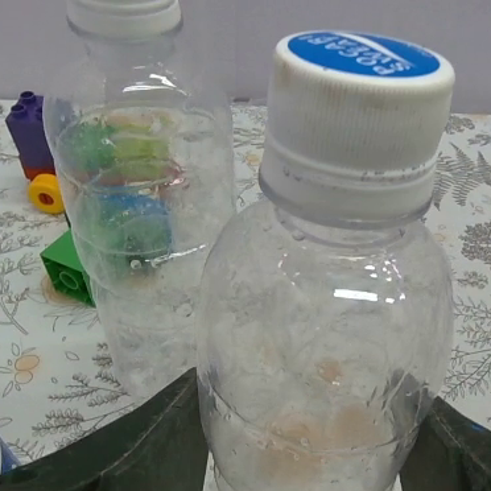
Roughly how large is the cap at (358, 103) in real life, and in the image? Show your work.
Actual size ≈ 3.1 cm
Edges: (345, 220), (366, 35)
Apparent size = sqrt((366 - 345)^2 + (220 - 35)^2) = 186 px
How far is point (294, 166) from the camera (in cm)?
8.1
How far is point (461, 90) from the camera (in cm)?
52.8
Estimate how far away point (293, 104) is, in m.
0.076
